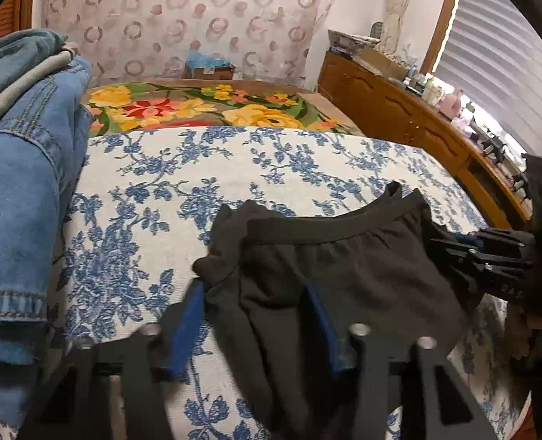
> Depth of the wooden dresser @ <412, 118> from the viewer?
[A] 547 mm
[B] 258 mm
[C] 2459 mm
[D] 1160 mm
[D] 1160 mm
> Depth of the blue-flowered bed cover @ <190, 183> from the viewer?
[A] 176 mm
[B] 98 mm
[A] 176 mm
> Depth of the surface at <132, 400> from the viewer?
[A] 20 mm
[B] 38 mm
[B] 38 mm
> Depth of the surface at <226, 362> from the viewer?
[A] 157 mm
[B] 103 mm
[B] 103 mm
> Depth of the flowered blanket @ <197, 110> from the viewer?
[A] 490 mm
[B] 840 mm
[B] 840 mm
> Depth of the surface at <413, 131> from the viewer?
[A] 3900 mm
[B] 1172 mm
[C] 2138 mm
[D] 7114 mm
[B] 1172 mm
